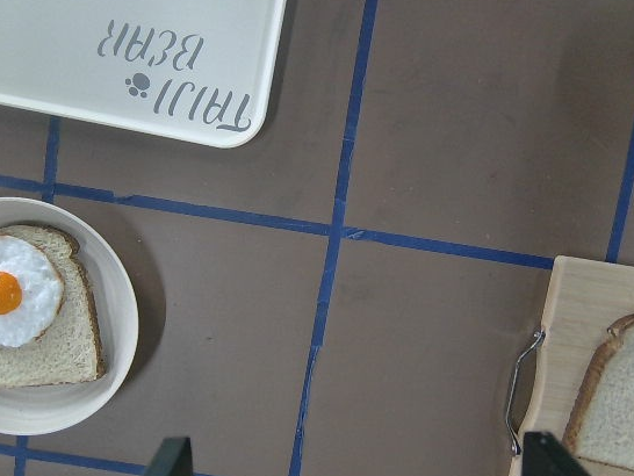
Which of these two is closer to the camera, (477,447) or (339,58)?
(339,58)

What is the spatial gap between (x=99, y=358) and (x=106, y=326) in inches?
1.05

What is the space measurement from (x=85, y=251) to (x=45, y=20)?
19.1 cm

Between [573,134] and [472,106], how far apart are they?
0.088m

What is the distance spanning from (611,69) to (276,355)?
369mm

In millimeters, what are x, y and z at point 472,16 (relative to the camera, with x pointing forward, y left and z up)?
(445, -126, 180)

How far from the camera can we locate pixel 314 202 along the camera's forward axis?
1.500 feet

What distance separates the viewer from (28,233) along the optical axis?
0.443 metres

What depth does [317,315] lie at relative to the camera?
1.526ft

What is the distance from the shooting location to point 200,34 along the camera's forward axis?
44.4 centimetres

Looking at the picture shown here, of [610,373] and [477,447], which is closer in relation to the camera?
[610,373]

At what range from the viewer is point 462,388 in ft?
1.547

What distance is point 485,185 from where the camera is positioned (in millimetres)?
457

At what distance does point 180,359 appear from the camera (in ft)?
1.537

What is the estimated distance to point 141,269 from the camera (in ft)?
1.516

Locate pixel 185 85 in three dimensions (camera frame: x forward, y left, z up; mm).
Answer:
(447, 108, 126)

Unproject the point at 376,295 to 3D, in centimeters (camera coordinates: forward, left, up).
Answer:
(46.4, -5.1, -5.0)

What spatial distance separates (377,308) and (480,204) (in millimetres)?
123

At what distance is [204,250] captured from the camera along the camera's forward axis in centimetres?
46.0

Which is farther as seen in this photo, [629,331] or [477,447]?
[477,447]

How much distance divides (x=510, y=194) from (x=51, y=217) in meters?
0.380
